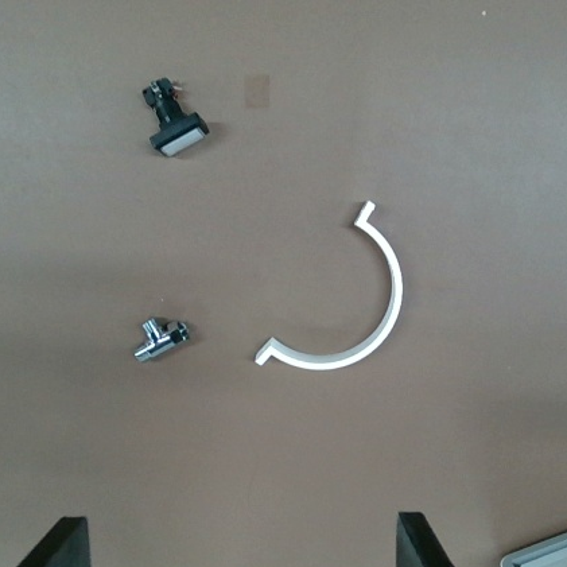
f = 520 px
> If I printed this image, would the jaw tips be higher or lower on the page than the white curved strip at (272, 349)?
Lower.
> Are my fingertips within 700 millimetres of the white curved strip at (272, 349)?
Yes.
